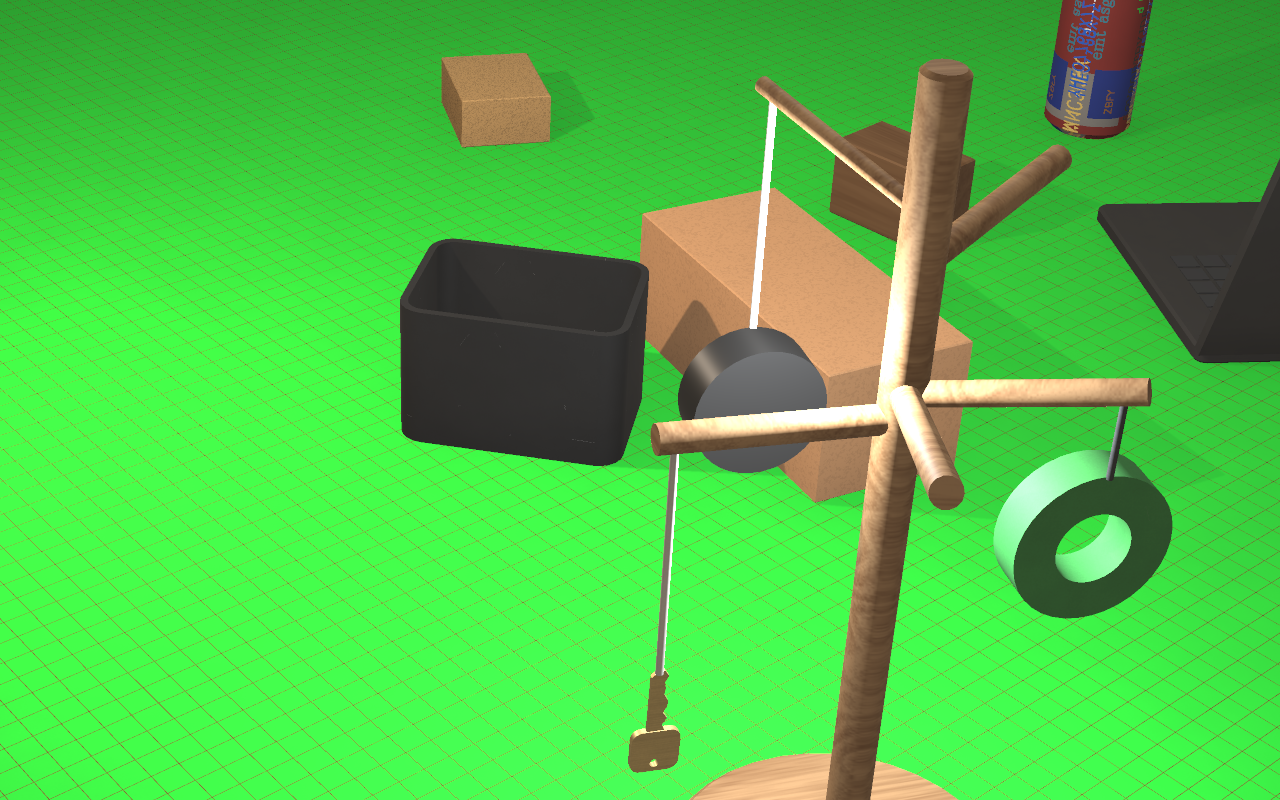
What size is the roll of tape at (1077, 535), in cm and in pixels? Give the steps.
Real span ≈ 6.5 cm
Edge pixels: (1012, 582), (1152, 484)
Span in the image = sqrt((1152 - 1012)^2 + (582 - 484)^2) = 171 px
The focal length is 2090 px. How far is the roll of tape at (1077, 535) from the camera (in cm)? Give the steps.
Depth = focal length * real span / span in the image = 2090 * 6.5 / 171 = 79.4 cm
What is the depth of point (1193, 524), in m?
1.209
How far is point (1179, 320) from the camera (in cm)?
139.5
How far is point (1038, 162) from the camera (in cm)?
83.4
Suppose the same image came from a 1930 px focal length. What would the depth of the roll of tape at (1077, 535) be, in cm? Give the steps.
Depth = focal length * real span / span in the image = 1930 * 6.5 / 171 = 73.4 cm
